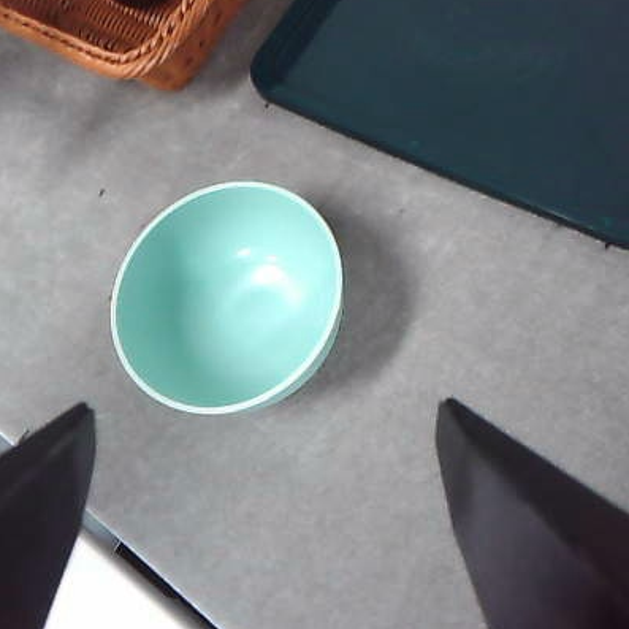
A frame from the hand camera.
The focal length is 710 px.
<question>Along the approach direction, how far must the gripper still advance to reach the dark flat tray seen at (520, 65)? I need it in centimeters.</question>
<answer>Roughly 31.0 centimeters ahead of the tips.</answer>
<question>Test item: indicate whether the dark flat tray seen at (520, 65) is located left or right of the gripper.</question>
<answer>I'm going with right.</answer>
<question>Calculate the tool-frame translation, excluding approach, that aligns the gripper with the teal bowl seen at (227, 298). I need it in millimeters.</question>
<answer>You'd move 21 millimeters left and 99 millimeters down.</answer>
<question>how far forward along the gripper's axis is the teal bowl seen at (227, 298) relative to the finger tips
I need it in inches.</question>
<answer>Still 10.4 inches.</answer>
